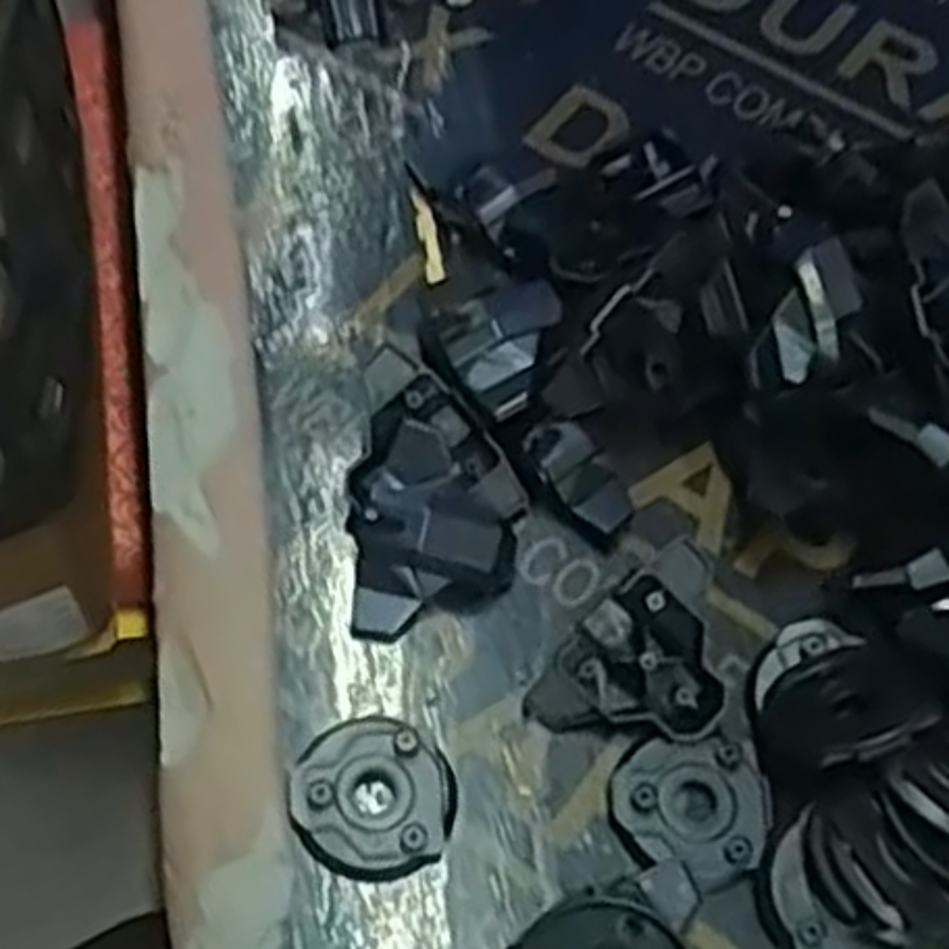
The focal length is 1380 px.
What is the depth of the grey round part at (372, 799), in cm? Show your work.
Edge pixels: (287, 798), (458, 798)
True span ≈ 4.5 cm
Span in pixels = 458 - 287 = 171 px
Depth = focal length * true span / span in pixels = 1380 * 4.5 / 171 = 36.3 cm
